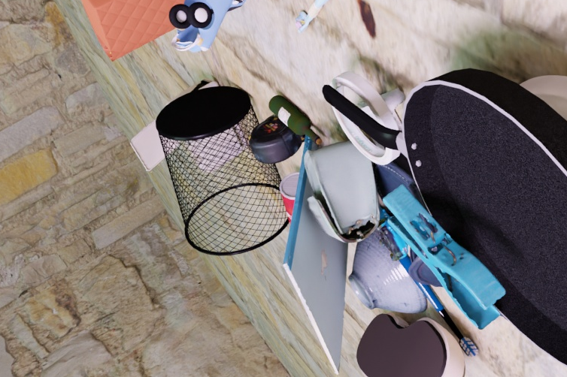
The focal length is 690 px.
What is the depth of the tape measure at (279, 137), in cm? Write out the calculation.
Edges: (255, 127), (290, 156)
True size across the view ≈ 6.1 cm
Size in the image = √((290 − 255)² + (156 − 127)²) = 45 px
Distance from the camera = focal length × true size / size in the image = 690 × 6.1 / 45 = 93.5 cm
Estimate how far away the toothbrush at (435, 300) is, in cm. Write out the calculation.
Edges: (406, 255), (476, 354)
True size across the view ≈ 14.5 cm
Size in the image = √((476 − 406)² + (354 − 255)²) = 121 px
Distance from the camera = focal length × true size / size in the image = 690 × 14.5 / 121 = 82.7 cm
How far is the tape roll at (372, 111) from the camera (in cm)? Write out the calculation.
Edges: (334, 77), (395, 159)
True size across the view ≈ 9.4 cm
Size in the image = √((395 − 334)² + (159 − 77)²) = 102 px
Distance from the camera = focal length × true size / size in the image = 690 × 9.4 / 102 = 63.6 cm
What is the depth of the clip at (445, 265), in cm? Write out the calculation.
Edges: (388, 193), (497, 317)
True size across the view ≈ 12.5 cm
Size in the image = √((497 − 388)² + (317 − 193)²) = 165 px
Distance from the camera = focal length × true size / size in the image = 690 × 12.5 / 165 = 52.3 cm
